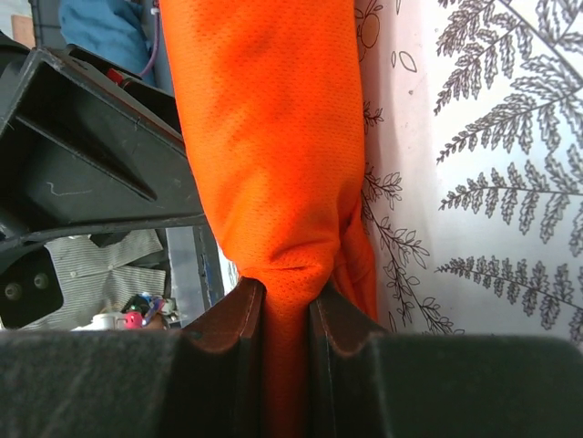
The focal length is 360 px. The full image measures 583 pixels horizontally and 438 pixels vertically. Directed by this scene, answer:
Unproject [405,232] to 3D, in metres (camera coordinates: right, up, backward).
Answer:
(0.035, -0.003, -0.111)

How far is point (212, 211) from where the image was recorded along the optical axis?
11.5 cm

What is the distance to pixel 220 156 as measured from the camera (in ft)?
0.350

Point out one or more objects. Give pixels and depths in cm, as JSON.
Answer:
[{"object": "orange-red t-shirt", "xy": [273, 137], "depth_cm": 10.4}]

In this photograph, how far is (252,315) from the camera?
8.8cm

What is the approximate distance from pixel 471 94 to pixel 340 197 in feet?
0.152

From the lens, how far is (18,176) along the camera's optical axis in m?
0.130

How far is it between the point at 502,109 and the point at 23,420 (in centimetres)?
9.4

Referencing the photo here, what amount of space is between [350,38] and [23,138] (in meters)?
0.112

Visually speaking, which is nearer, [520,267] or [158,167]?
[520,267]

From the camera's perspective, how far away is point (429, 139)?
98 mm

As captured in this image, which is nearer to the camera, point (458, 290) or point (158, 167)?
point (458, 290)

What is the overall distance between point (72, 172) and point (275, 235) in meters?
0.080

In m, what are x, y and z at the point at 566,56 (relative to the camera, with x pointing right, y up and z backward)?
(0.051, 0.031, -0.066)

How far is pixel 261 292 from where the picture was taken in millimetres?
106

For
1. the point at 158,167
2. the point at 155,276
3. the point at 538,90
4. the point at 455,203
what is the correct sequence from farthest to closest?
the point at 155,276 > the point at 158,167 > the point at 455,203 > the point at 538,90

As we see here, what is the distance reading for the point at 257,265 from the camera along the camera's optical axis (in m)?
0.108

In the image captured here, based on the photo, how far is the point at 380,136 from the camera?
0.117 m
